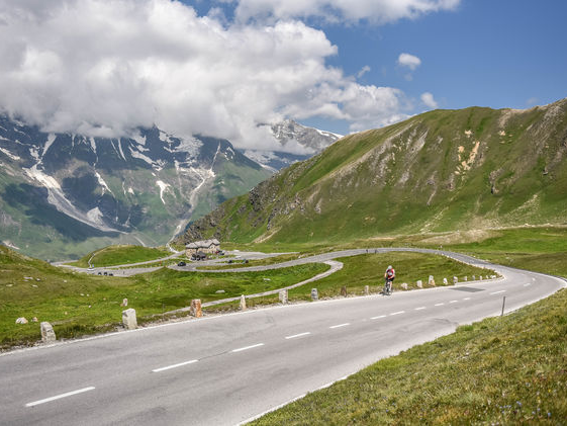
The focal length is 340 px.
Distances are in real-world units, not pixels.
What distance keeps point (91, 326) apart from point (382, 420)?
56.9 feet

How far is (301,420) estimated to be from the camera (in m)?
9.37

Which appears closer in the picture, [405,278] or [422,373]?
[422,373]

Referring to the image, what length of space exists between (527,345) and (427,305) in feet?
68.1

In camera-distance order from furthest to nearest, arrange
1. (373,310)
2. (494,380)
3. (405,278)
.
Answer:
(405,278) → (373,310) → (494,380)

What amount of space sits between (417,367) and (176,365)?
31.8 ft

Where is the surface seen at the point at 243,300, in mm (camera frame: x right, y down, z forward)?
(-2971, 6483, 25376)

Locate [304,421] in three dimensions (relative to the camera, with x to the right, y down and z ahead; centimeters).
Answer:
(58, 563, 918)

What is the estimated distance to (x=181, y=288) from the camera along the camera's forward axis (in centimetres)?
6533

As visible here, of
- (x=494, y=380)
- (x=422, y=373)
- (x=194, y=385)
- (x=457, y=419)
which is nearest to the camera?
(x=457, y=419)

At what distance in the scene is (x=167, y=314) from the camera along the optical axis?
75.2 feet

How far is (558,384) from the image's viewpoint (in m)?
6.52

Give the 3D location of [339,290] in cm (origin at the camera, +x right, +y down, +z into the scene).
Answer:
(603, 843, 3656)

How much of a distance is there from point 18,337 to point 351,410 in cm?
1743

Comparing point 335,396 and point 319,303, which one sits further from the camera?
point 319,303

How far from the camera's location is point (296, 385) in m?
13.1

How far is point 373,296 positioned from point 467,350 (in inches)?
897

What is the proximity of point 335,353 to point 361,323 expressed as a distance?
21.0 feet

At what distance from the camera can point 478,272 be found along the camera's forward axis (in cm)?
5695

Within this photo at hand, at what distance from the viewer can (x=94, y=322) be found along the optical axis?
29.6 metres

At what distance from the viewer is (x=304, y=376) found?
45.5ft

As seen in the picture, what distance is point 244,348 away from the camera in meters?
16.9

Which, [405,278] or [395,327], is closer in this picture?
[395,327]
